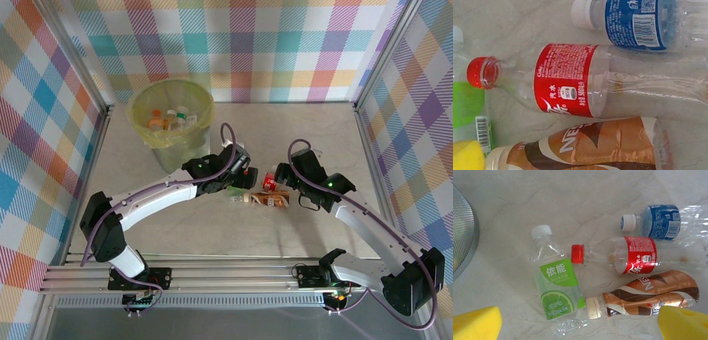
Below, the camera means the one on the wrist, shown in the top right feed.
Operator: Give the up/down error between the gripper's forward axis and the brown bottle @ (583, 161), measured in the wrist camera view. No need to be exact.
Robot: The TCP, moving up or down in the tool frame to center on the brown bottle @ (583, 161), needs to go 9 centimetres down.
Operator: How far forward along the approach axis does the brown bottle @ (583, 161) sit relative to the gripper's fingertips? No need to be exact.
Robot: The approach depth from the fingertips to the brown bottle @ (583, 161) is about 8 centimetres.
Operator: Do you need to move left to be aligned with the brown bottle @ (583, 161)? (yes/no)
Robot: yes
